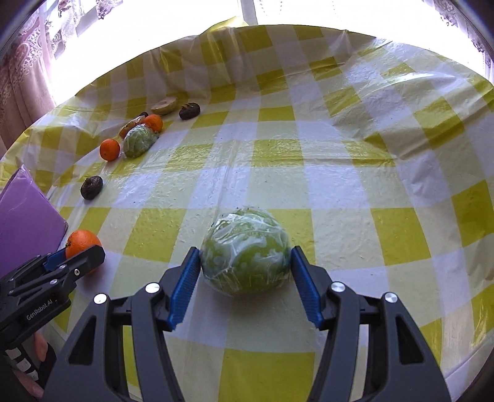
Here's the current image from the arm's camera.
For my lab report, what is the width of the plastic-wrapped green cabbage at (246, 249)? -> 5.3 centimetres
